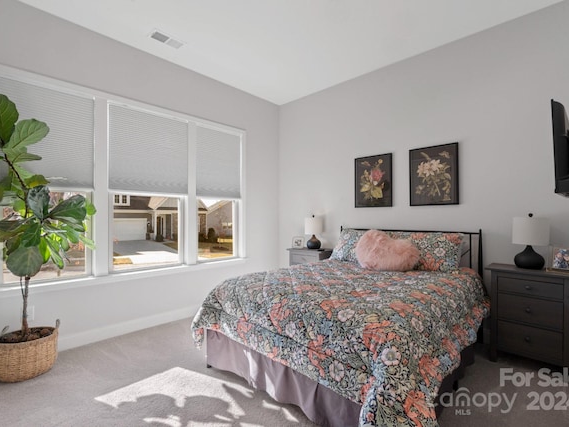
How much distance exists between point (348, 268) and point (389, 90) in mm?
2237

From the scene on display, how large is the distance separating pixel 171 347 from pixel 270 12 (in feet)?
10.5

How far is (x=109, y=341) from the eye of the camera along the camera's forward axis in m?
3.05

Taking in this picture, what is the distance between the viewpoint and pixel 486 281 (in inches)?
120

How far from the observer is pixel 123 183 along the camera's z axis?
3302mm

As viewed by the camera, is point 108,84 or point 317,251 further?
point 317,251

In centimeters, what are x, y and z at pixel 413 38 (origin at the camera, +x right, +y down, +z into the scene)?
(131, -178, 316)

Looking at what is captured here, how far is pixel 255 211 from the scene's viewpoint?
182 inches

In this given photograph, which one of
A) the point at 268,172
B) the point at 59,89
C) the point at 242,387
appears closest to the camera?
the point at 242,387

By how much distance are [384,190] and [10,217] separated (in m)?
3.70

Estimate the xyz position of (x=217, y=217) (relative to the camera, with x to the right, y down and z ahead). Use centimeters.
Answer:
(-94, 6, 434)

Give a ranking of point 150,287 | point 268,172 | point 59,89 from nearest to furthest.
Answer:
point 59,89
point 150,287
point 268,172

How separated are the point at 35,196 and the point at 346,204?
3.26m

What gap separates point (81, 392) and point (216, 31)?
325cm

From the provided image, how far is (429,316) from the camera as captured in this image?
1784mm

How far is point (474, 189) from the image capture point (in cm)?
311

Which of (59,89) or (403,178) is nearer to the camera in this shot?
(59,89)

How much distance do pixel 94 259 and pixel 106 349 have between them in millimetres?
868

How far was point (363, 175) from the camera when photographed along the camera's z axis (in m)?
3.96

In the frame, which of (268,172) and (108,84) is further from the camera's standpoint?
(268,172)

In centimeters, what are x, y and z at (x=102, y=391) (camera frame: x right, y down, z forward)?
(-129, 126, 219)

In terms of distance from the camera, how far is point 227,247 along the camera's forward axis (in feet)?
14.6

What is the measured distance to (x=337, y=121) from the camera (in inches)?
167
